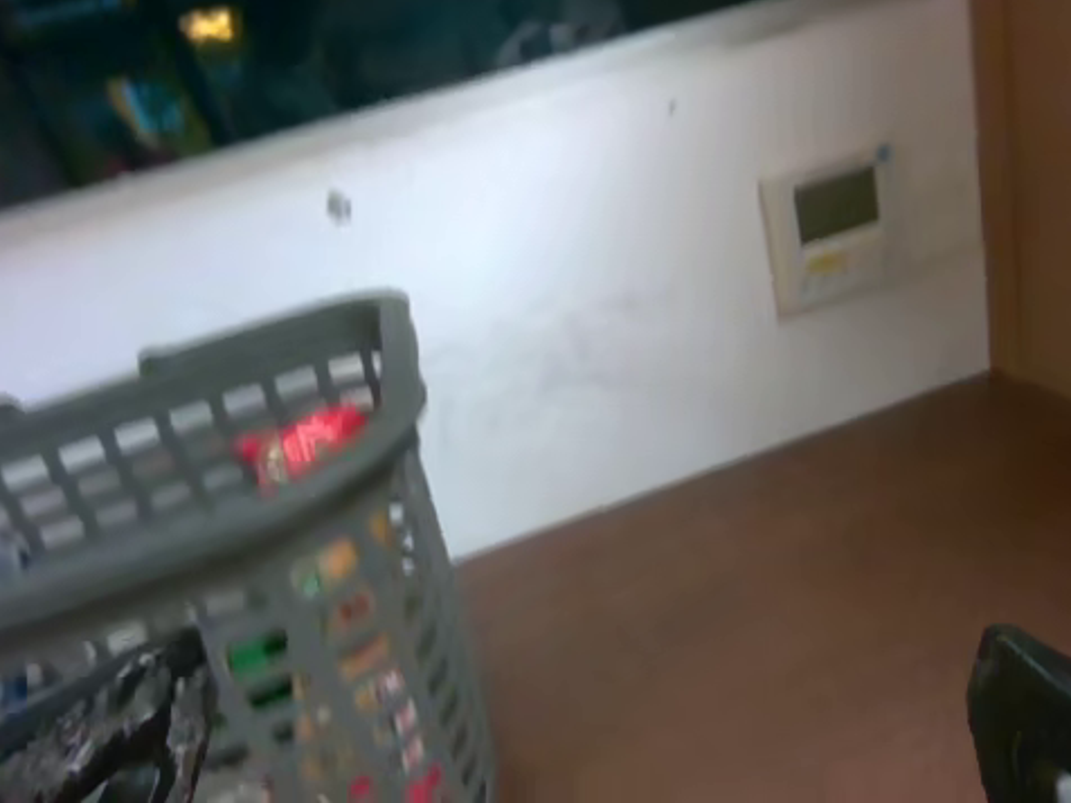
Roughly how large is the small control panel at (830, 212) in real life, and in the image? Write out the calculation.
Physical size ≈ 12.0 cm
Edges: (824, 167), (843, 296)
Size in the image = √((843 − 824)² + (296 − 167)²) = 130 px
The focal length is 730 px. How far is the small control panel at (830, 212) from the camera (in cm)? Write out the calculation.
Depth = focal length × physical size / size in the image = 730 × 12.0 / 130 = 67.4 cm
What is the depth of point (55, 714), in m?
0.069
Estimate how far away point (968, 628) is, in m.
0.474
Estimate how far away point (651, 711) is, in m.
0.476
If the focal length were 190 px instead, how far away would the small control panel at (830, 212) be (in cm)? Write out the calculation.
Depth = focal length × physical size / size in the image = 190 × 12.0 / 130 = 17.5 cm
